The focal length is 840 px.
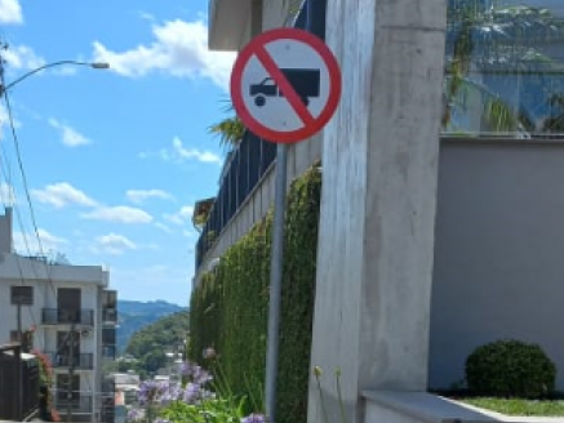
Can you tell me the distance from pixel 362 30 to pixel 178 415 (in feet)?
15.7

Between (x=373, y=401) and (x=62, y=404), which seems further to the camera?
(x=62, y=404)

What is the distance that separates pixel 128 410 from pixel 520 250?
18.0 ft

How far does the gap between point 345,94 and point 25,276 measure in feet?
182

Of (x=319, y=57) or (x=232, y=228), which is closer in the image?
(x=319, y=57)

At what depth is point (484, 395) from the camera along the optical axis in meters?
5.21

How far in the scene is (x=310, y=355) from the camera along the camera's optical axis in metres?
5.62

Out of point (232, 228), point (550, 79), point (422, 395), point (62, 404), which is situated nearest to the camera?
point (422, 395)

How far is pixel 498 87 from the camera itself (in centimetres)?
625

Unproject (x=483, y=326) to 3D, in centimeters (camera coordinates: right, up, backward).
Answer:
(141, -81, -595)

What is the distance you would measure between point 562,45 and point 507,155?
977mm

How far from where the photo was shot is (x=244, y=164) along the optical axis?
35.7 ft

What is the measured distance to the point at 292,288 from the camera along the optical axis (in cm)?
620

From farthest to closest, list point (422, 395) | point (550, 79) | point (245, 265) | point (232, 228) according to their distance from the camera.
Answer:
1. point (232, 228)
2. point (245, 265)
3. point (550, 79)
4. point (422, 395)

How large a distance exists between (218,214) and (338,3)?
34.0ft

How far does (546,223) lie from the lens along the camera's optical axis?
598 centimetres

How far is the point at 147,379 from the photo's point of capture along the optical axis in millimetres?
10325

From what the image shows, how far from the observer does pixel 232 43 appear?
2400cm

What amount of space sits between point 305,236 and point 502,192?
1433 mm

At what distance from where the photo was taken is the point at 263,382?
6.76 m

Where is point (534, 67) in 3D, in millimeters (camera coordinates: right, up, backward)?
(1849, 1054, -6201)

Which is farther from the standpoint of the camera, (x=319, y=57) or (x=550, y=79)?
(x=550, y=79)

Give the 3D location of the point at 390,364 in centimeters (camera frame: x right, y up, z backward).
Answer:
(55, -78, -429)
